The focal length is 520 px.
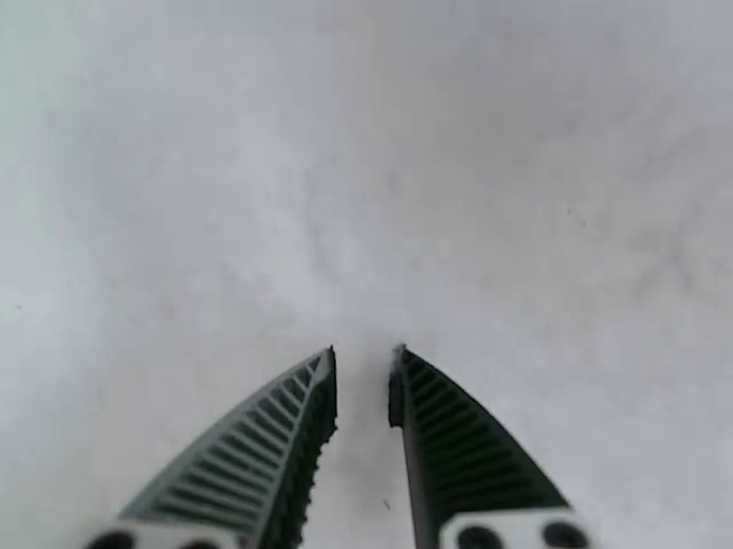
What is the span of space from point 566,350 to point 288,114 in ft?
0.30

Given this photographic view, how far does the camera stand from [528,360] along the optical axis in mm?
124

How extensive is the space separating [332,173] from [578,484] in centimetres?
9.7

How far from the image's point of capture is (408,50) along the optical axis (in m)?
0.13

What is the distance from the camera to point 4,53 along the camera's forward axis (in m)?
0.16

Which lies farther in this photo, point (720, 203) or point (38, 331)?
point (38, 331)

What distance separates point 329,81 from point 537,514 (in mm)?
110

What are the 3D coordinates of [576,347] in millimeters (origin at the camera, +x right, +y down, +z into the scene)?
(49, 17, 121)

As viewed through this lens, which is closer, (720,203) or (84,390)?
(720,203)

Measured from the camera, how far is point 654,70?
116 millimetres

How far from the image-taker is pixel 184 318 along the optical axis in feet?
0.48

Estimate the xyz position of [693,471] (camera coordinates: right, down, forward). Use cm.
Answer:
(7.3, 4.4, 11.6)

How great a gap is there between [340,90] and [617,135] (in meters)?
0.07

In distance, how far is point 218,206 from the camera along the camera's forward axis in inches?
5.68

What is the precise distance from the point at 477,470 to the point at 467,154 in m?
0.07

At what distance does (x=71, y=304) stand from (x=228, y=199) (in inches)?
2.38

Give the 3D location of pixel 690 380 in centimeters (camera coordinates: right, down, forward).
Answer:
(7.2, 2.4, 11.6)

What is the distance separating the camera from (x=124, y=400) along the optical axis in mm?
153

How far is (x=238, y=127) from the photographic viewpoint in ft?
0.47

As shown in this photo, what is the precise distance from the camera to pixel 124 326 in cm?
15.2
